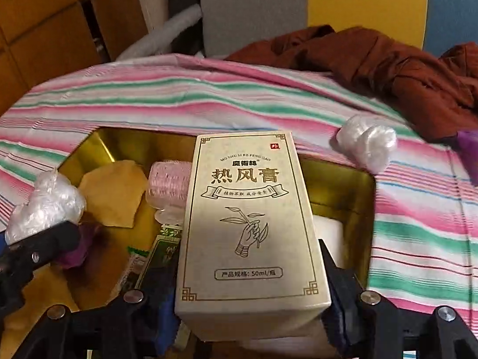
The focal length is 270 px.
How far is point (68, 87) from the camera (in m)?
0.495
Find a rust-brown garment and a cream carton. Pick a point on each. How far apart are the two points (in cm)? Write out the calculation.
Rust-brown garment: at (449, 94), depth ≈ 26.1 cm
Cream carton: at (250, 277), depth ≈ 8.6 cm
Difference in the image plane ≈ 28.2 cm
Depth difference = 26.1 − 8.6 = 17.5 cm
Distance = √(difference in the image plane² + depth difference²) = √(28.2² + 17.5²) = 33.2 cm
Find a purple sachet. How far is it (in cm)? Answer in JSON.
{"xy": [476, 149], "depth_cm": 21.5}
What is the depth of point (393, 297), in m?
0.157
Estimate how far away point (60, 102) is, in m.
0.451
